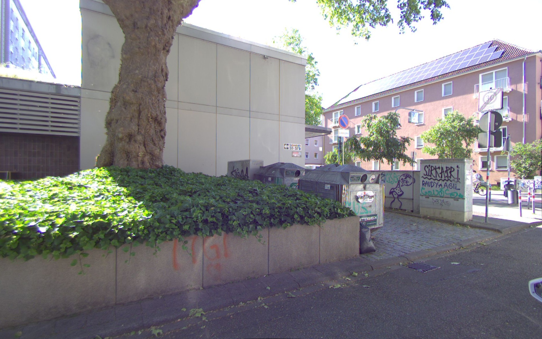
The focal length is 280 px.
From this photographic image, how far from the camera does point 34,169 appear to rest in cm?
989

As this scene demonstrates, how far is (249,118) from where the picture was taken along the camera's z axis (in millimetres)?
13283

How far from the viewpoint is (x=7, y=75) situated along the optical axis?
9350 mm

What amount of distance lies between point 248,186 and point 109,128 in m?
3.84

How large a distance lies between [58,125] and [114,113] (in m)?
5.96

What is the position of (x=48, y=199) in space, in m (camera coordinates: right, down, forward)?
(-2.94, 0.35, 3.64)

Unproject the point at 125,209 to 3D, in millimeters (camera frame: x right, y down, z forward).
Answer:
(-1842, 456, 3468)

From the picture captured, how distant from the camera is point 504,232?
24.2ft

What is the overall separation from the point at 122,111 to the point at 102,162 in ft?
4.04

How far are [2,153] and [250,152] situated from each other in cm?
898

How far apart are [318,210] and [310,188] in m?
1.68

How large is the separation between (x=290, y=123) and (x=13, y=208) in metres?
12.4

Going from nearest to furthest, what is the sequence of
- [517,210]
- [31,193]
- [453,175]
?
1. [31,193]
2. [453,175]
3. [517,210]

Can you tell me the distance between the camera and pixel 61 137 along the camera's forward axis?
10274mm

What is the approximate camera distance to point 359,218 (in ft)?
19.9

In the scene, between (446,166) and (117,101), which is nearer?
(117,101)

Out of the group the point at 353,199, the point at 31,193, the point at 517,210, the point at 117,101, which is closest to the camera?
the point at 31,193

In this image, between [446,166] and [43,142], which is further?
[43,142]

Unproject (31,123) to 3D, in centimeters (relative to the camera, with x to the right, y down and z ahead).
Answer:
(-888, -172, 1023)

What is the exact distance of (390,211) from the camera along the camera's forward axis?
33.1 ft

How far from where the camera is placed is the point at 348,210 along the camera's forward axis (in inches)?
203

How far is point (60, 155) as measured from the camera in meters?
10.3

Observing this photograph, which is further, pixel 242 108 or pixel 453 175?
pixel 242 108
